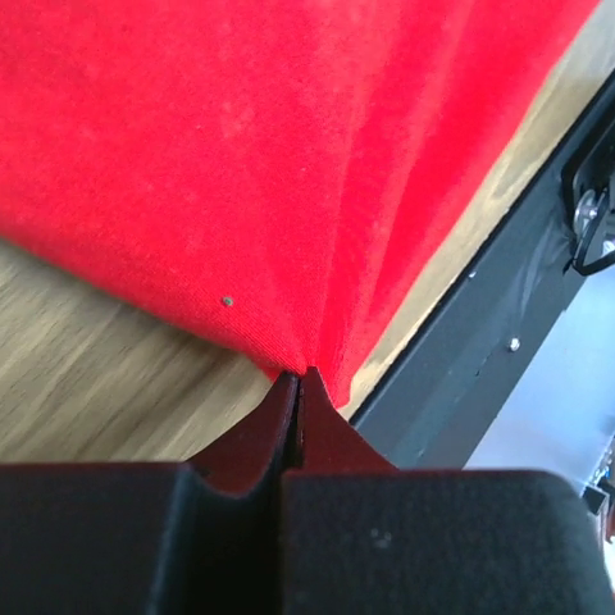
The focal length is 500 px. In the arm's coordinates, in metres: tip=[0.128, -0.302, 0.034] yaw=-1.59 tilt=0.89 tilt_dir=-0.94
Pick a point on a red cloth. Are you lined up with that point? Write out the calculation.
Red cloth: pixel (254, 169)
Going straight down, the gripper lands at: (250, 351)
Error right in the image ~ 0.003 m
Error up in the image ~ 0.057 m
Image right, in the arm's axes = (cos(yaw), sin(yaw)) = (cos(-1.59), sin(-1.59)) = (-0.019, -1.000)
Image up, in the arm's axes = (-sin(yaw), cos(yaw)) = (1.000, -0.019)
Move = error right * image right + error up * image up = 0.003 * (-0.019, -1.000) + 0.057 * (1.000, -0.019) = (0.057, -0.004) m
Target = tip + move = (0.128, -0.302) + (0.057, -0.004) = (0.185, -0.306) m
Length of the move = sqrt(0.057**2 + (-0.004)**2) = 0.057 m
Lined up (within 0.02 m)? 0.057 >= 0.02, so no
